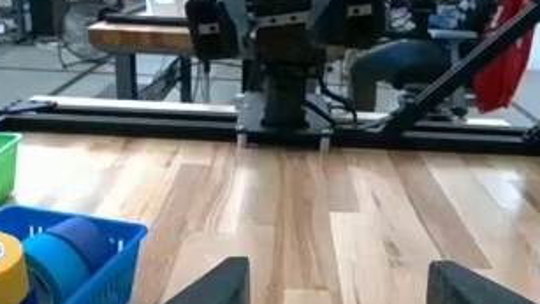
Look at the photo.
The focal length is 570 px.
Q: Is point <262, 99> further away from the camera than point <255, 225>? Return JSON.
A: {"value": true}
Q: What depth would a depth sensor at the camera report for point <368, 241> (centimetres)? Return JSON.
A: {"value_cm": 50}
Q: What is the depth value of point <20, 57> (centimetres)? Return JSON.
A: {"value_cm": 389}
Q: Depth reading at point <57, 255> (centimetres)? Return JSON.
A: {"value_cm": 36}
